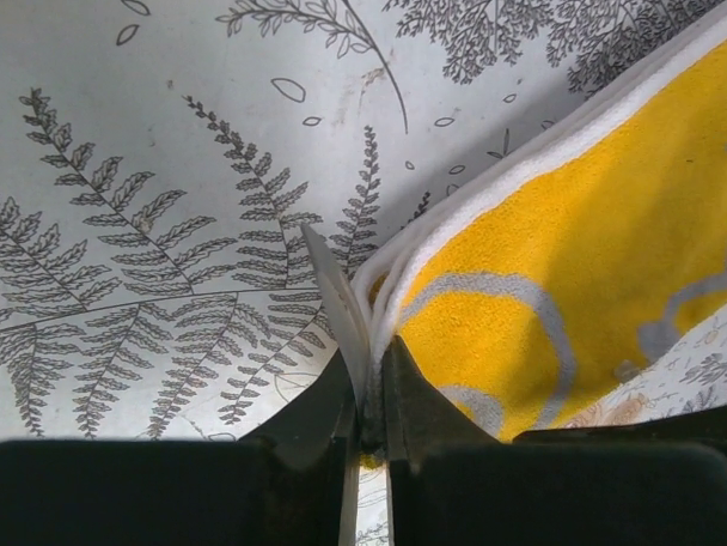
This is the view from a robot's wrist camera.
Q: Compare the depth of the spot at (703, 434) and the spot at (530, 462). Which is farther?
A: Measured from the camera, the farther of the spot at (703, 434) and the spot at (530, 462) is the spot at (703, 434).
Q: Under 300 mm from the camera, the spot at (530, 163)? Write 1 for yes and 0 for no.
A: 1
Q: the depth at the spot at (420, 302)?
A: From the viewpoint of this photo, the spot at (420, 302) is 149 mm away.
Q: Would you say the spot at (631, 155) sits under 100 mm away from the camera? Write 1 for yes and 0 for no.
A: 0
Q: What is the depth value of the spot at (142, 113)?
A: The spot at (142, 113) is at a depth of 109 mm.
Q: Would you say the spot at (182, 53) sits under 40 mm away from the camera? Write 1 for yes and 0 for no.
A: 0
